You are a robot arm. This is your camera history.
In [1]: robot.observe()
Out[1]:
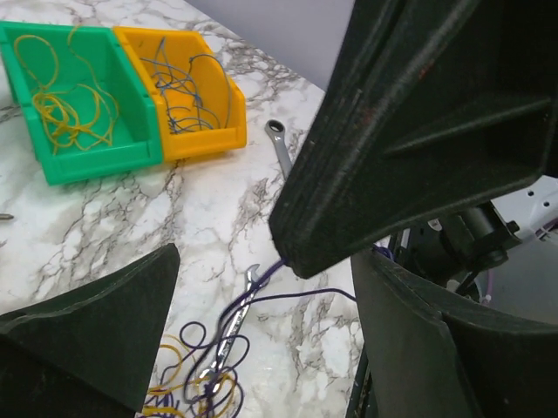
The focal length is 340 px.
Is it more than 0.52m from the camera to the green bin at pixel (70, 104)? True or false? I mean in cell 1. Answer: False.
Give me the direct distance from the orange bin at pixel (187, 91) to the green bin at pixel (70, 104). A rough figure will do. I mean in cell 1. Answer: 0.16m.
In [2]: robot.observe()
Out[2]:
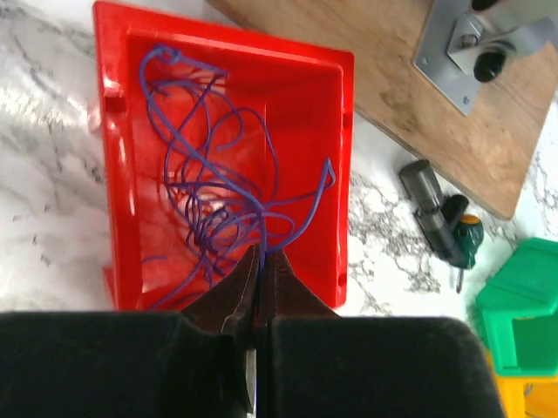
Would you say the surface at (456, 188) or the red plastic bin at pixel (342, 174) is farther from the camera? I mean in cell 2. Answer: The surface at (456, 188).
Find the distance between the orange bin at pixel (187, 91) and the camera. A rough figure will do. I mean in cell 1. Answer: 0.51m.
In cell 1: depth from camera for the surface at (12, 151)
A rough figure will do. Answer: 0.37m.
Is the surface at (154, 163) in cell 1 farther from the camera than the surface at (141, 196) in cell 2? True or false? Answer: True.
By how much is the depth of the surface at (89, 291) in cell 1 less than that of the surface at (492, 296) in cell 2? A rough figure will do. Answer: 0.33m.
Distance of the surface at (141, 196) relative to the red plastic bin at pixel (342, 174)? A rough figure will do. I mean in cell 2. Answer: 0.12m.
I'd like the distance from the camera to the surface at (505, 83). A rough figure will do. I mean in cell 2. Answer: 0.38m.
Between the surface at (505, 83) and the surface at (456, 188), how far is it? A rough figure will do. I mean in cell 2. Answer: 0.13m.
